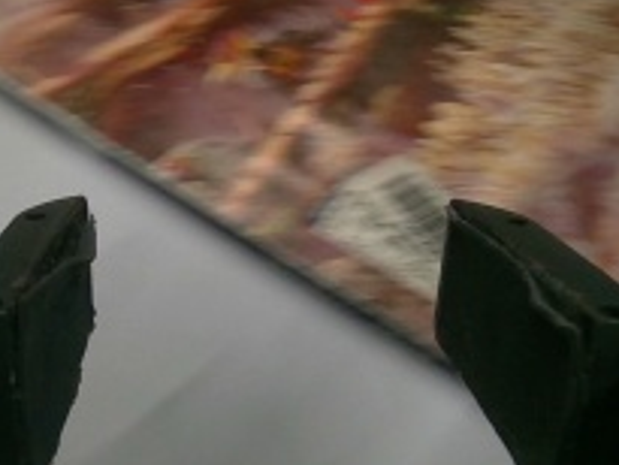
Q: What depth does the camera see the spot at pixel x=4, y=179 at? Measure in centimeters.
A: 14.6
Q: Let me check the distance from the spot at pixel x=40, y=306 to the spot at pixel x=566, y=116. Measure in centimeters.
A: 14.7
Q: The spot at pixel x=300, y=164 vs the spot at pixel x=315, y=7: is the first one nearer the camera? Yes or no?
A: yes
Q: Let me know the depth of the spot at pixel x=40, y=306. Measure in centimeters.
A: 7.1
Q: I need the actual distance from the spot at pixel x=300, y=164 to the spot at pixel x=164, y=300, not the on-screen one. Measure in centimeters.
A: 4.6
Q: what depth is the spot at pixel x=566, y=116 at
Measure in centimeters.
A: 17.7
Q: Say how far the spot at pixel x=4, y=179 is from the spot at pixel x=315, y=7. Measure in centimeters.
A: 10.1
